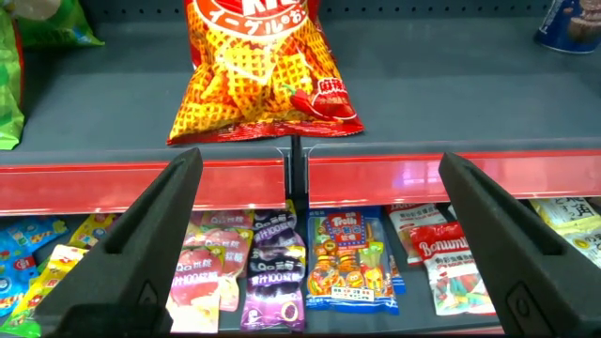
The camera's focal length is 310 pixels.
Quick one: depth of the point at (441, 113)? 28.3 centimetres or so.
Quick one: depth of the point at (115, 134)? 26.2 centimetres or so.
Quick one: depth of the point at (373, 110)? 28.6 centimetres or so.
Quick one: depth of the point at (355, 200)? 25.0 centimetres or so.
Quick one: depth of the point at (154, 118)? 28.0 centimetres or so.
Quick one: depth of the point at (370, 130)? 26.3 centimetres or so.
